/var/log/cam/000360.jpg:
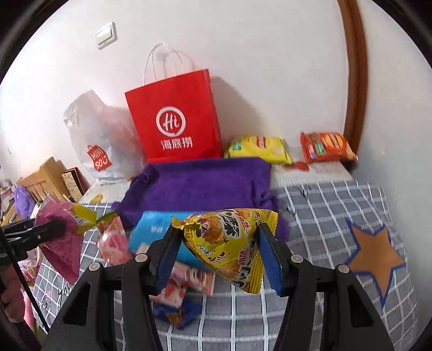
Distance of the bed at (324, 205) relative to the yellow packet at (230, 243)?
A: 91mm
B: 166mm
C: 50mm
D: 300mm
D
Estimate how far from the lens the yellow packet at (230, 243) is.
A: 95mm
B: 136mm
A
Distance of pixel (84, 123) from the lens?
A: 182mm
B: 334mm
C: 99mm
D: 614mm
B
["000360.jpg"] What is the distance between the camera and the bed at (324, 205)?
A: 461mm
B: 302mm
B
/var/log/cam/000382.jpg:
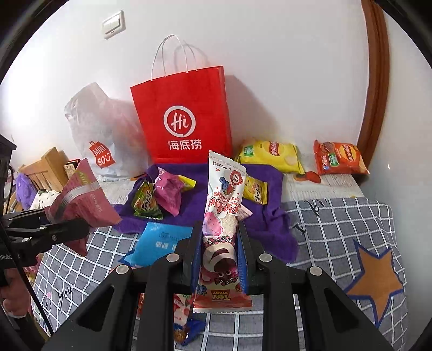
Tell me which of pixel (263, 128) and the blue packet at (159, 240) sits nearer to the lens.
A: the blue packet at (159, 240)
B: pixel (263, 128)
A
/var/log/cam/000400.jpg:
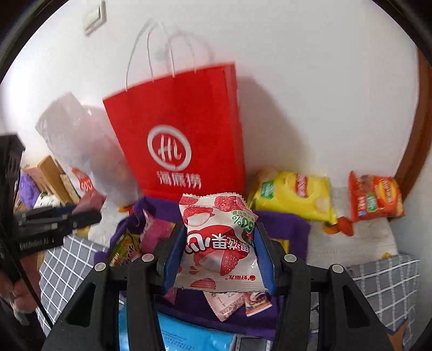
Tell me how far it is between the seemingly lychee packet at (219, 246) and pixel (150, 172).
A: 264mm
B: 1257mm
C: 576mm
A
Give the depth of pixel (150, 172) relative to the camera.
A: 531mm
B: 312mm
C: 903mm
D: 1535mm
B
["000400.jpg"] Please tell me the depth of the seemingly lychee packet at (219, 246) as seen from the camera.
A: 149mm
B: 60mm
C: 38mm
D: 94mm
D
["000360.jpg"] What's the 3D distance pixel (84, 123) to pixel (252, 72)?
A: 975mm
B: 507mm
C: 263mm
B
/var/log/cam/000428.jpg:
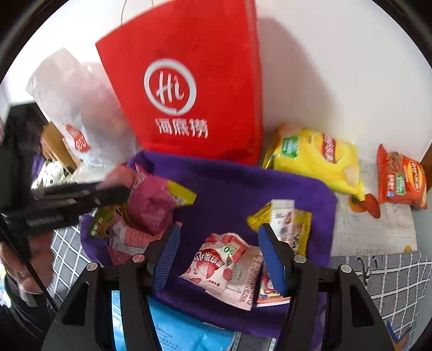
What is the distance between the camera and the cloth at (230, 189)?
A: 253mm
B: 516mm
A
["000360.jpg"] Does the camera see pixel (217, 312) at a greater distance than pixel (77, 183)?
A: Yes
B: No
B
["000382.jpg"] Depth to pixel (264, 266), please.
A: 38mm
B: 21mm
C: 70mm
C
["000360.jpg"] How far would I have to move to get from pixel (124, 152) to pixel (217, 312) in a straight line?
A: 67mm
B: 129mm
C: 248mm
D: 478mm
D
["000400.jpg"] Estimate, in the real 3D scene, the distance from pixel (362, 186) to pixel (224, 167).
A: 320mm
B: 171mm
A
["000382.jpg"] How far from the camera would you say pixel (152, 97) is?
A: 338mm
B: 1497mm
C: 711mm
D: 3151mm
A
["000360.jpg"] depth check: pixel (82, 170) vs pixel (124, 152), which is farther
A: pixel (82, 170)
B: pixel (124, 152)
A
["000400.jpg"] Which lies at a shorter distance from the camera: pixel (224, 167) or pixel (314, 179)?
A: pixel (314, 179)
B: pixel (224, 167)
B
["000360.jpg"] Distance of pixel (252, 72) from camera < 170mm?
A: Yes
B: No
B
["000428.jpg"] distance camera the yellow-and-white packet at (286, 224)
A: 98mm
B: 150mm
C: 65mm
B
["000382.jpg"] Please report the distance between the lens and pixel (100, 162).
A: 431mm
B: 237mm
A
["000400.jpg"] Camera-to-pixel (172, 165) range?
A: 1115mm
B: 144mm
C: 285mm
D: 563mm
C
